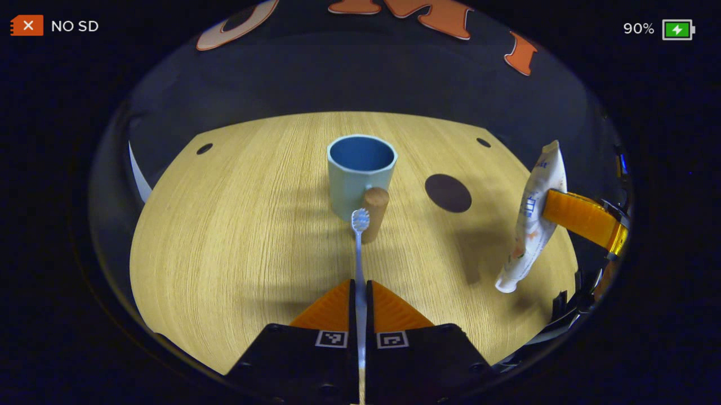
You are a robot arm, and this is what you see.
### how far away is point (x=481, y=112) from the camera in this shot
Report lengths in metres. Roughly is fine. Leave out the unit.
0.44

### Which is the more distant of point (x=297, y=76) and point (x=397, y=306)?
point (x=297, y=76)

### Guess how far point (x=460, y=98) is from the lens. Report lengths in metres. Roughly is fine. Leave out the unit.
0.41

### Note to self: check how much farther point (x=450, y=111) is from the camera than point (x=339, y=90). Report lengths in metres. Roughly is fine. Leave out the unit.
0.09

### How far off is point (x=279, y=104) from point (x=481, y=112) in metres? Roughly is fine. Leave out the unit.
0.66

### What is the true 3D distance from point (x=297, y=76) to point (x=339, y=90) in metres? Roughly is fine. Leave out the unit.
0.12

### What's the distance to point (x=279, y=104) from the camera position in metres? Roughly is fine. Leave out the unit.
0.39

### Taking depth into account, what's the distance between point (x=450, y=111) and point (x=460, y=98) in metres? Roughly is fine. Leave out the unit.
0.07

